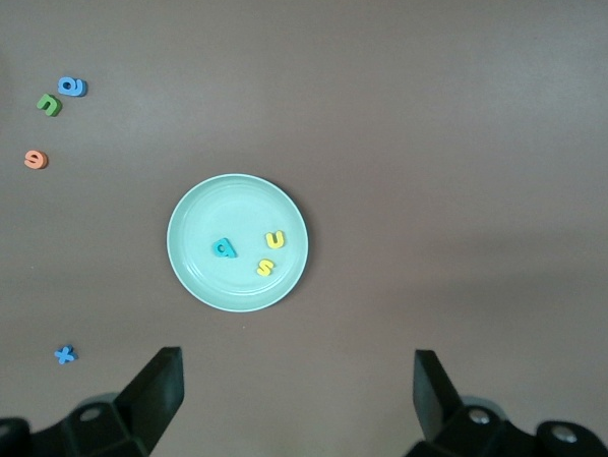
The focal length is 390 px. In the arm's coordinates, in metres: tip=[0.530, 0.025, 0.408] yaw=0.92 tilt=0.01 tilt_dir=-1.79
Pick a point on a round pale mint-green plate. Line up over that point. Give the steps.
Round pale mint-green plate: pixel (236, 208)
Spot straight below the gripper: (321, 222)
Offset right in the picture ≈ -0.121 m
Offset up in the picture ≈ 0.024 m
Picture right, in the arm's axes = (cos(yaw), sin(yaw)) = (cos(0.92), sin(0.92)) = (0.606, 0.796)
Picture up, in the arm's axes = (-sin(yaw), cos(yaw)) = (-0.796, 0.606)
Move = offset right × picture right + offset up × picture up = -0.121 × (0.606, 0.796) + 0.024 × (-0.796, 0.606) = (-0.092, -0.082) m
New position = tip + move = (0.530, 0.025) + (-0.092, -0.082) = (0.438, -0.057) m
Distance to move = √((-0.092)² + (-0.082)²) = 0.123 m
Lined up before the move (within 0.02 m)? 0.123 ≥ 0.02, so no
